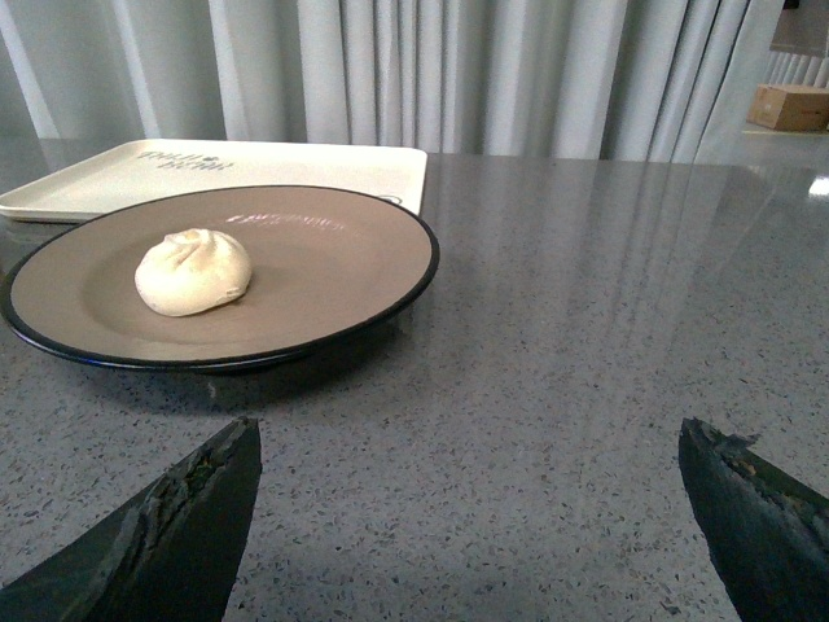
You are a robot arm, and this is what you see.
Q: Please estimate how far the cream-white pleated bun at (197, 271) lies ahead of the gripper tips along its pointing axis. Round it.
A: About 6 in.
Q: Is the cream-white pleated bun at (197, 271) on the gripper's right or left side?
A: Hmm, left.
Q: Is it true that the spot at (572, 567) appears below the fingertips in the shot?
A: Yes.
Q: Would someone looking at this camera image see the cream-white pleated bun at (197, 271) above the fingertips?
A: Yes.
